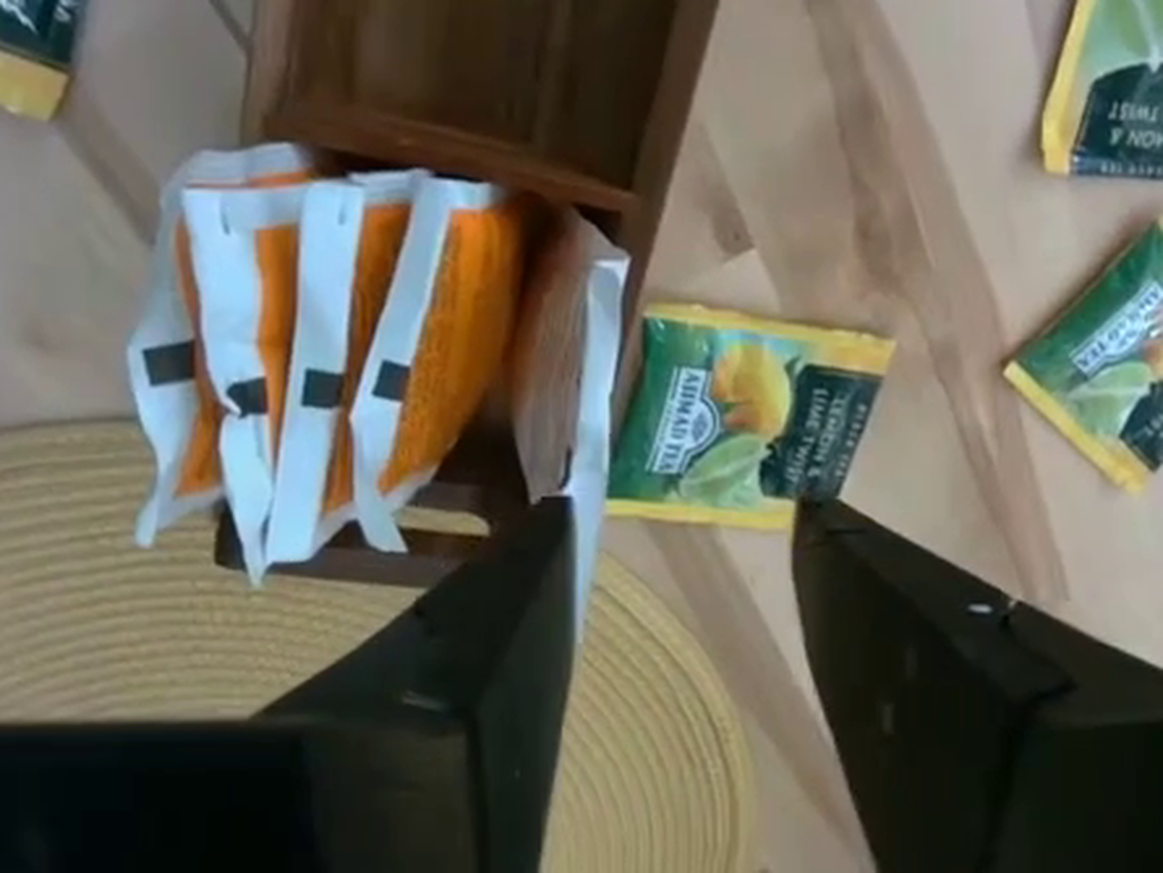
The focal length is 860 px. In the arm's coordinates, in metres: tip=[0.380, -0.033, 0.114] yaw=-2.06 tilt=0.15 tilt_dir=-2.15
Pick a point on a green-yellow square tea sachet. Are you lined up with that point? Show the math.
Green-yellow square tea sachet: at (1156, 338)
Spot straight below the gripper: (590, 298)
Offset right in the image ≈ 0.175 m
Offset up in the image ≈ -0.019 m
Image right, in the arm's axes = (cos(yaw), sin(yaw)) = (cos(-2.06), sin(-2.06)) = (-0.470, -0.883)
Image up, in the arm's axes = (-sin(yaw), cos(yaw)) = (0.883, -0.470)
Move = offset right × image right + offset up × image up = 0.175 × (-0.470, -0.883) + (-0.019) × (0.883, -0.470) = (-0.099, -0.146) m
Target = tip + move = (0.380, -0.033) + (-0.099, -0.146) = (0.281, -0.179) m
Length of the move = √((-0.099)² + (-0.146)²) = 0.176 m
Lined up (within 0.02 m)? 0.176 ≥ 0.02, so no
